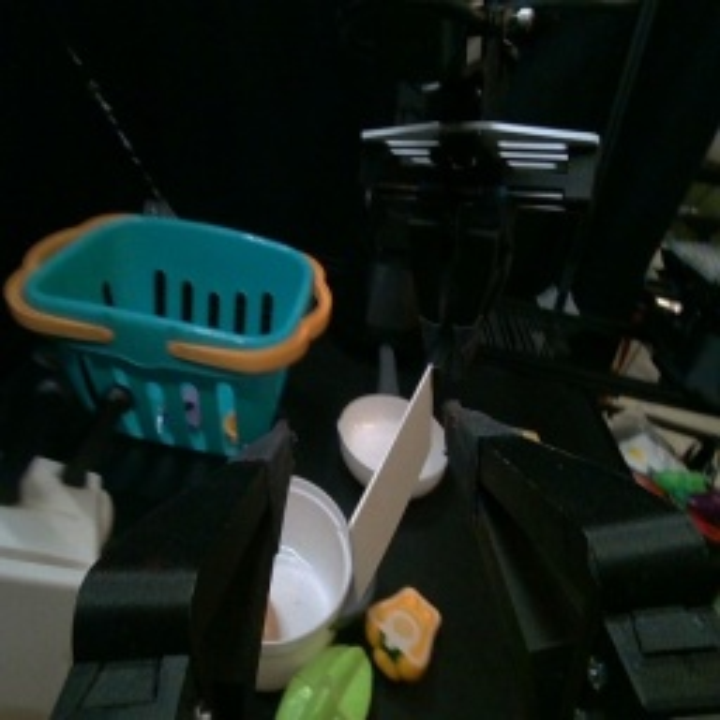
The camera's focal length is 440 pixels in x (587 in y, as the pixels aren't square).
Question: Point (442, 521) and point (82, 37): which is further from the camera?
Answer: Point (82, 37)

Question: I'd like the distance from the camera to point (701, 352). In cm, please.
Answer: 71 centimetres

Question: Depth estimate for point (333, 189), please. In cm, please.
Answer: 88 centimetres

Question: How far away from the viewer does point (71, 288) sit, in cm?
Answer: 45 centimetres

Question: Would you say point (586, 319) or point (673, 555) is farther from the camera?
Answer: Point (586, 319)

